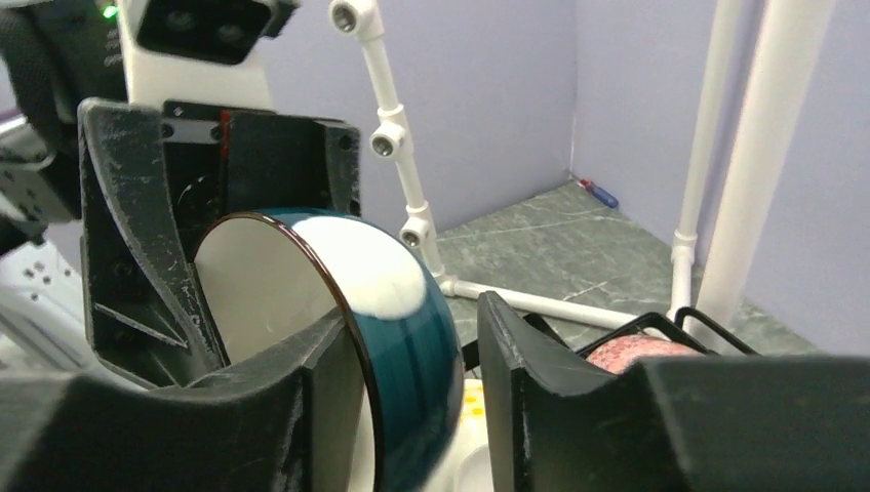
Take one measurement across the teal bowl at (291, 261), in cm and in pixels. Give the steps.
True size: about 9.6 cm
Edges: (234, 213), (450, 443)
Size in pixels = sqrt((450 - 234)^2 + (443 - 213)^2) = 316 px
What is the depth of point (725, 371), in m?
0.03
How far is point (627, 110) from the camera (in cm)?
75.9
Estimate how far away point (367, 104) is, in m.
0.72
